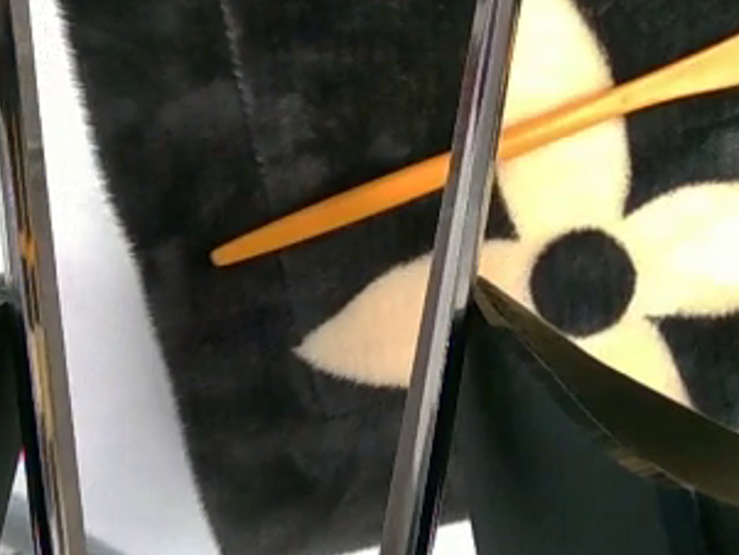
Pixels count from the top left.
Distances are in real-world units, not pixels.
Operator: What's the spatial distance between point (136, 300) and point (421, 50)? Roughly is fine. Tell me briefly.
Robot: Roughly 11 centimeters.
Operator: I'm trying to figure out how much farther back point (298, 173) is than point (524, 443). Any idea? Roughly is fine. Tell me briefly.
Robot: Looks like 15 centimeters.
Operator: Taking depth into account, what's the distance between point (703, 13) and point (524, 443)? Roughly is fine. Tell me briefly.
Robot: Around 17 centimeters.
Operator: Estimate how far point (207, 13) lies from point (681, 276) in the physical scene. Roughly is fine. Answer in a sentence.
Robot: They're about 14 centimeters apart.
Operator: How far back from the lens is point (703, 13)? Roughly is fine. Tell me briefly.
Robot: About 24 centimeters.
